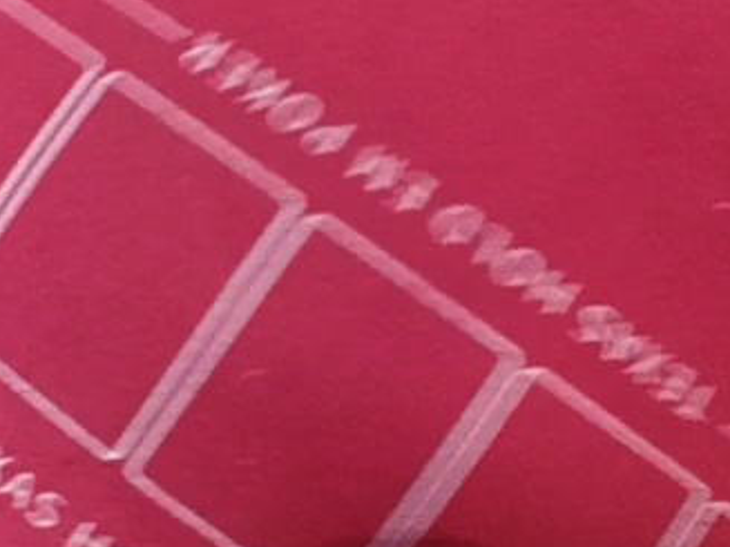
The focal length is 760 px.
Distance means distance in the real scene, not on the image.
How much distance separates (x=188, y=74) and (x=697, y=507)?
0.326ft

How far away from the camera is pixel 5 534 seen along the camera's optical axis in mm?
98

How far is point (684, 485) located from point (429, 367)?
0.043 m

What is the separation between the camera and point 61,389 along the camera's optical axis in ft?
0.331

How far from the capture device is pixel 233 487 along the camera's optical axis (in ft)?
0.331

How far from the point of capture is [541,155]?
107 millimetres

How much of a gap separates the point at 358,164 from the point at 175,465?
0.162ft

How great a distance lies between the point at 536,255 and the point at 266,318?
39 millimetres

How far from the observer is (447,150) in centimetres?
10.6

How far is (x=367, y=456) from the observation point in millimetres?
102

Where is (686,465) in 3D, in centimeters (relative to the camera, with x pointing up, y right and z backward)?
(-2.9, 4.8, -10.4)

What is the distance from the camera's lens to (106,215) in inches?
4.07

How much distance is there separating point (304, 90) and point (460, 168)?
2.5 cm

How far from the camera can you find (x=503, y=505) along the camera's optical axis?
10.2 cm

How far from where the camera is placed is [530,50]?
0.109 m

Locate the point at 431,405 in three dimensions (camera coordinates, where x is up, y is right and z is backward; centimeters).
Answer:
(-1.8, 0.9, -10.3)

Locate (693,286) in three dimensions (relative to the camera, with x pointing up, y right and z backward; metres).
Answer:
(-0.002, 0.049, -0.106)
